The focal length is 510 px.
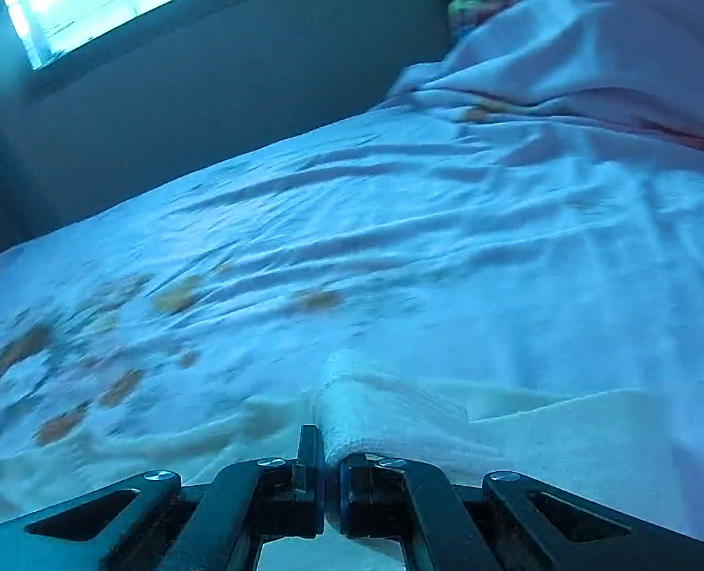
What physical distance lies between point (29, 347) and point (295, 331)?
1.412 feet

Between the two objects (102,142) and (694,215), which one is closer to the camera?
(694,215)

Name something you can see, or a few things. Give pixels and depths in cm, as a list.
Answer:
- sweater (556, 439): 25.7 cm

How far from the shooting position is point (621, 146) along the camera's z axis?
0.520 m

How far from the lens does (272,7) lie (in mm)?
1590

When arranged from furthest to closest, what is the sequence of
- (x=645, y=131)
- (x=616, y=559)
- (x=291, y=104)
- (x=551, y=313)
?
(x=291, y=104) > (x=645, y=131) > (x=551, y=313) > (x=616, y=559)

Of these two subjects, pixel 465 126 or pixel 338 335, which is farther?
pixel 465 126

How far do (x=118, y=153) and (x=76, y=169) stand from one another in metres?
0.204

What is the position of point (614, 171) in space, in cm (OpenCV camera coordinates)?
(28.7, -12.7, 50.2)

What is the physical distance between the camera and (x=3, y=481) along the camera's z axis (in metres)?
0.358

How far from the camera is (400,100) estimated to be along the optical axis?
1.030 metres

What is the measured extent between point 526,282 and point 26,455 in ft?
1.508

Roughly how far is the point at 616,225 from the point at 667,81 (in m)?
0.232

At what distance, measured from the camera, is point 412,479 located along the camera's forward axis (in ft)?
0.292

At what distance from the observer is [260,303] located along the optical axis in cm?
50.0

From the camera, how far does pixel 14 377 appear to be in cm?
54.2

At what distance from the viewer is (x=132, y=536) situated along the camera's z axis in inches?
2.54

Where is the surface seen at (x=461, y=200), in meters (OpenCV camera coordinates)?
(0.120, -0.094, 0.554)
